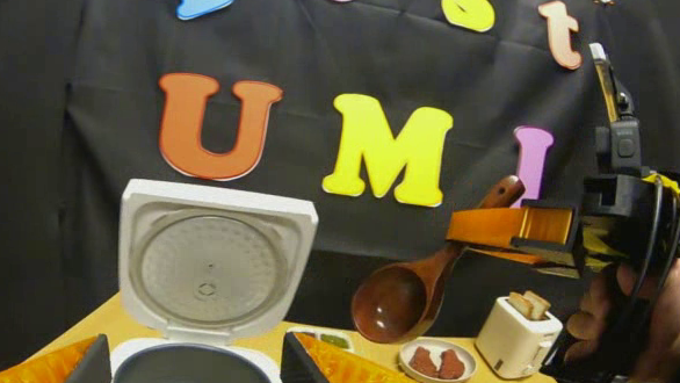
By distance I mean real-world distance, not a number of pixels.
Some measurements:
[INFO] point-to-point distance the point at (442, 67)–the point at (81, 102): 98.1 cm
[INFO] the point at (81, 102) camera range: 77.0 cm
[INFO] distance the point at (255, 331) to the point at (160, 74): 77.0 cm
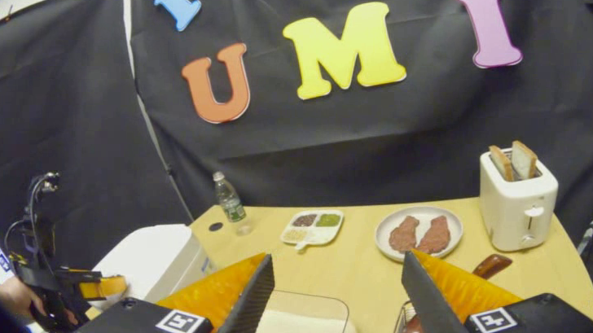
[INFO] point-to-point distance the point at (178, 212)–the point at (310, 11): 108.1 cm
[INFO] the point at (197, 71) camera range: 90.0 cm
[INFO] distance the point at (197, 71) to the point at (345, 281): 92.6 cm
